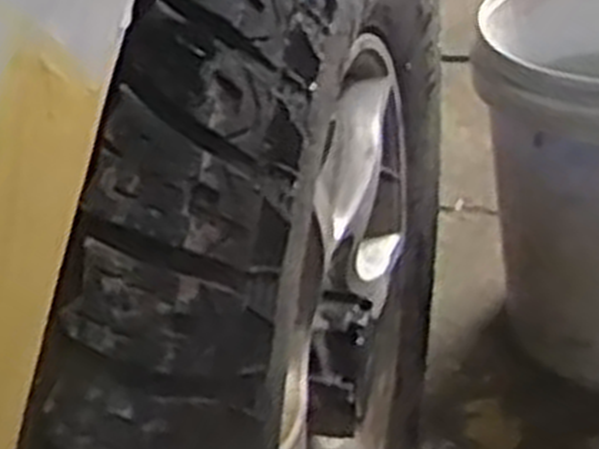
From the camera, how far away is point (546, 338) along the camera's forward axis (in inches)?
46.73

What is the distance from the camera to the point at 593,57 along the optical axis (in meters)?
1.257

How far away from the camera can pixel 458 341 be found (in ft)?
4.366

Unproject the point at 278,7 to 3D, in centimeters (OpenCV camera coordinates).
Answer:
(-0.9, -9.3, 48.1)

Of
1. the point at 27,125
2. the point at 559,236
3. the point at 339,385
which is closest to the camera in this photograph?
the point at 27,125

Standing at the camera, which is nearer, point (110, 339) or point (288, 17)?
point (110, 339)

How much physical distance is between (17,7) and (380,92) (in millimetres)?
588

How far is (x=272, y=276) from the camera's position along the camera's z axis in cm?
46.0

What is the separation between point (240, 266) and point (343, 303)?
311mm

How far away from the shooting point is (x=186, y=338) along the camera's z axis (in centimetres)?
42.3

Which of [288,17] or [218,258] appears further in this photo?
[288,17]

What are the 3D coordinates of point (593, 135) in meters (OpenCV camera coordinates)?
(0.254, -0.077, 0.984)

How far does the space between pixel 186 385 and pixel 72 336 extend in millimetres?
47

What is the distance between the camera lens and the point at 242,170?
17.61 inches

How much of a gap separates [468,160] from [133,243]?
4.041 feet

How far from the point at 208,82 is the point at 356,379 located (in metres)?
0.350

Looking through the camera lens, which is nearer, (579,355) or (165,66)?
(165,66)

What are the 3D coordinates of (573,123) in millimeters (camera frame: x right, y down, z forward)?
(239, -88, 992)

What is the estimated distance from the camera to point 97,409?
0.410 m

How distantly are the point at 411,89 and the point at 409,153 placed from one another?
0.259 feet

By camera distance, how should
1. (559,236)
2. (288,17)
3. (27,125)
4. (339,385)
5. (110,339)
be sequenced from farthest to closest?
1. (559,236)
2. (339,385)
3. (288,17)
4. (110,339)
5. (27,125)

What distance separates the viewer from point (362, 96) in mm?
791

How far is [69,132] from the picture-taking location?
0.878 ft
